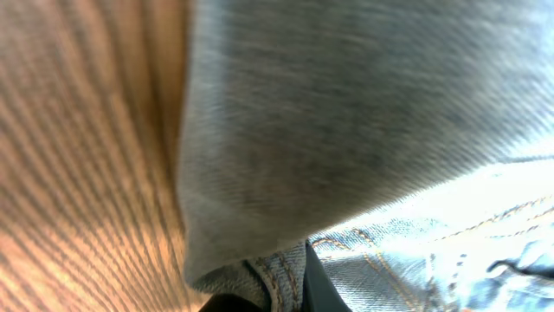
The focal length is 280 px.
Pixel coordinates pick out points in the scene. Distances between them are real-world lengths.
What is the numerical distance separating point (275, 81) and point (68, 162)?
0.166 feet

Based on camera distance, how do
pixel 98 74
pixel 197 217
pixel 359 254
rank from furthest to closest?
pixel 359 254 → pixel 197 217 → pixel 98 74

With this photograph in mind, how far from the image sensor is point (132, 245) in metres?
0.091

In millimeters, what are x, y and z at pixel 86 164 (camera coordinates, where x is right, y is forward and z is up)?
(-43, 62, -2)

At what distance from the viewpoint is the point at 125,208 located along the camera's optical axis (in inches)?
3.06

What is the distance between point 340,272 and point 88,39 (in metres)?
0.130

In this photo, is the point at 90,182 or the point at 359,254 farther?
the point at 359,254

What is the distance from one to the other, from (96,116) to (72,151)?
0.012 m

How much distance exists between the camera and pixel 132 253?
0.094m

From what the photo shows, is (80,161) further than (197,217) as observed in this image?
No

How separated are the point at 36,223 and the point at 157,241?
0.107 feet

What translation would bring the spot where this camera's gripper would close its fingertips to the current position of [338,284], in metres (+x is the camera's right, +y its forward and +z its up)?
(0.030, 0.039, -0.028)

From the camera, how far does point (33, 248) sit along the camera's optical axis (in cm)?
7.7

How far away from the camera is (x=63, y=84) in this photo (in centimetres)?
5.3

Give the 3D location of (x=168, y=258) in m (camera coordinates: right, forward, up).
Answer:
(-0.040, 0.101, -0.037)

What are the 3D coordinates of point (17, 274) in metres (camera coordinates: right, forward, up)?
(-0.076, 0.081, -0.034)

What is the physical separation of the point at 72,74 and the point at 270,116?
0.042m

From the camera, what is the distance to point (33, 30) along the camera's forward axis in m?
0.046

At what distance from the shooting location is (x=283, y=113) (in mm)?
73

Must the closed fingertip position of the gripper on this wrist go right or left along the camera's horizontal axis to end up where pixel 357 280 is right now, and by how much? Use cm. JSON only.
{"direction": "right", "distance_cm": 4.1}

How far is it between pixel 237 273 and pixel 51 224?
0.168ft

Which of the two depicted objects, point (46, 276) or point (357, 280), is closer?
point (46, 276)

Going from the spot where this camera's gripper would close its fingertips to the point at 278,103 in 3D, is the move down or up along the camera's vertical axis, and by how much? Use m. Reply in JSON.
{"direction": "up", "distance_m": 0.047}

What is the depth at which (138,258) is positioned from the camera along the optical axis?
3.79 inches

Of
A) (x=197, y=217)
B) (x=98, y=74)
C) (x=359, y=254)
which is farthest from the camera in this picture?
(x=359, y=254)

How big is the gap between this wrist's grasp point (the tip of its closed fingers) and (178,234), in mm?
34

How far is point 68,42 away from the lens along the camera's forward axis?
0.159 ft
